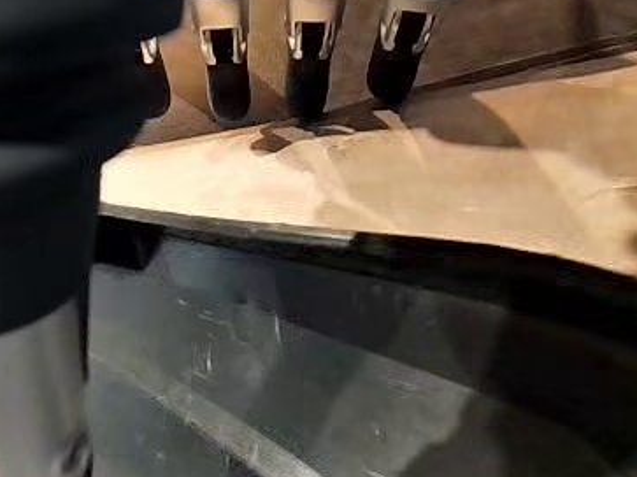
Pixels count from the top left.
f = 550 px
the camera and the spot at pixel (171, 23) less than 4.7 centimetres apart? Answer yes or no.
no
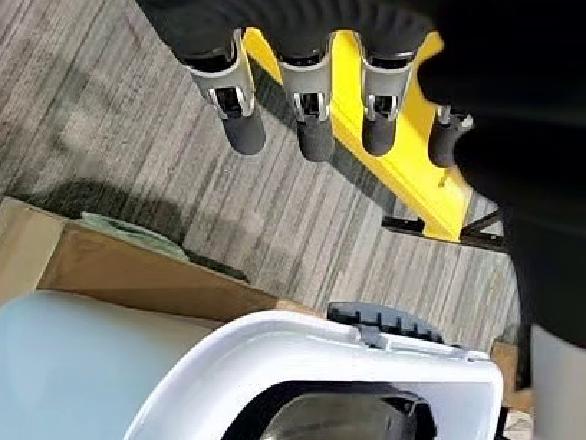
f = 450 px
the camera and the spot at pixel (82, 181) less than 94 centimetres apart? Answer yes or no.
yes
